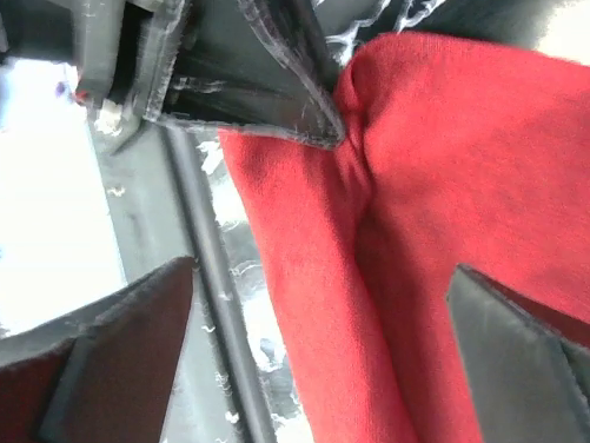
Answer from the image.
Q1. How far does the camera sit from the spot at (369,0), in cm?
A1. I'd say 19.8 centimetres.

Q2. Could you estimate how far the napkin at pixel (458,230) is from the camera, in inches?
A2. Approximately 7.2 inches.

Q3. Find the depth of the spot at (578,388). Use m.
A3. Depth: 0.071 metres.

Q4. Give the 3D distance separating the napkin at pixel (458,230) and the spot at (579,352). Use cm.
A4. About 11.4 centimetres, straight-line.

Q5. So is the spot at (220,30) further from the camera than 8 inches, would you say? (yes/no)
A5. No.

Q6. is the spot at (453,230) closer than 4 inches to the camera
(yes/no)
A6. No.

